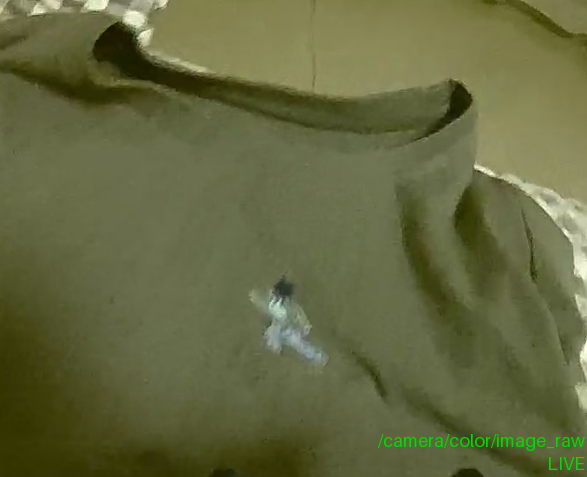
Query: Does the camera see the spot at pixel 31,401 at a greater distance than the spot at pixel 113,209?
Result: No.
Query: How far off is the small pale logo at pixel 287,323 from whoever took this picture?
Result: 25.6 cm.
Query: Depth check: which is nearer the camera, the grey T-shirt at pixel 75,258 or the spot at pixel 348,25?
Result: The grey T-shirt at pixel 75,258.
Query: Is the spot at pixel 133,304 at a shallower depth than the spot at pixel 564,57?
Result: Yes.
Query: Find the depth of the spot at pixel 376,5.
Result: 149.6 cm.
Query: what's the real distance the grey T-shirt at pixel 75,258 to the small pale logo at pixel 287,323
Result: 8.7 cm.
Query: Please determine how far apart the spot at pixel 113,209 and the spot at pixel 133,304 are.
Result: 4.6 cm.
